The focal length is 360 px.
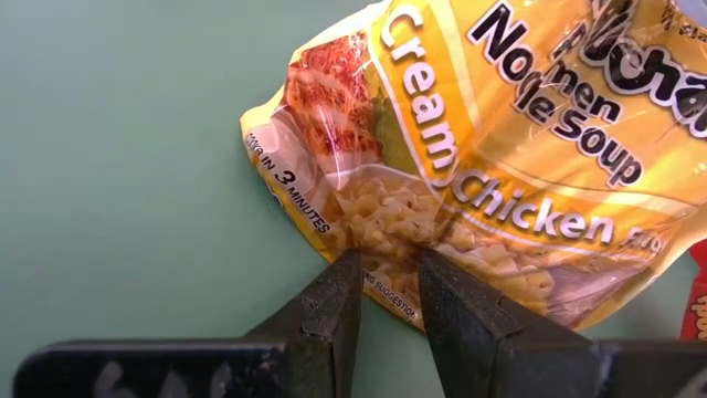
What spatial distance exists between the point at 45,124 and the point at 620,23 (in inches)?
5.31

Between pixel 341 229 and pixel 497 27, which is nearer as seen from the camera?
pixel 497 27

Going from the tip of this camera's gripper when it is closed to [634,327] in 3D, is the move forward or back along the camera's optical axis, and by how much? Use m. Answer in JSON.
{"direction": "forward", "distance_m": 0.049}

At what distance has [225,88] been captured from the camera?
10.9 cm

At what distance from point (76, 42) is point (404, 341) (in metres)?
0.12

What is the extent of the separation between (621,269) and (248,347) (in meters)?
0.10

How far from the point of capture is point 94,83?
92mm

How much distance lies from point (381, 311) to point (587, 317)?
5.8 centimetres

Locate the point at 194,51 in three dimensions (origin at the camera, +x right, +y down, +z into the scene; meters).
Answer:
(-0.050, -0.046, 0.109)

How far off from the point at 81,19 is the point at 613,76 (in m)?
0.14

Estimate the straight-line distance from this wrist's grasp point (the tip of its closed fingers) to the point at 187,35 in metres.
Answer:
0.09

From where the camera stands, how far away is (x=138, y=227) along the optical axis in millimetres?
84

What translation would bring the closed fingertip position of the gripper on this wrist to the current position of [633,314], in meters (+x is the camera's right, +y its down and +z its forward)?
(0.116, 0.032, 0.052)

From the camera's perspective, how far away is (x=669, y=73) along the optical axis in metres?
0.08

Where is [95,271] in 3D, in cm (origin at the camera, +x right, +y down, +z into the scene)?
(-5.7, 1.5, 7.7)

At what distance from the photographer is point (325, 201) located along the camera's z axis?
98 mm

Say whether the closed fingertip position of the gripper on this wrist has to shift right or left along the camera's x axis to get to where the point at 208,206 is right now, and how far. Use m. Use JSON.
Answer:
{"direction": "left", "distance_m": 0.049}

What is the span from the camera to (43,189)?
78 mm

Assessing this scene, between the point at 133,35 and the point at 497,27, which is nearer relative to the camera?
the point at 497,27

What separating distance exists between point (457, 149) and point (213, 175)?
6.5cm

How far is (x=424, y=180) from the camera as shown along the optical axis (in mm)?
92

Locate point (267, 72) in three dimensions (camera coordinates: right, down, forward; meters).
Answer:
(-0.030, -0.043, 0.119)

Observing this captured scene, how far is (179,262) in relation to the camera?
85 mm

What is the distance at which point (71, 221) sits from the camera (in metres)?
0.08
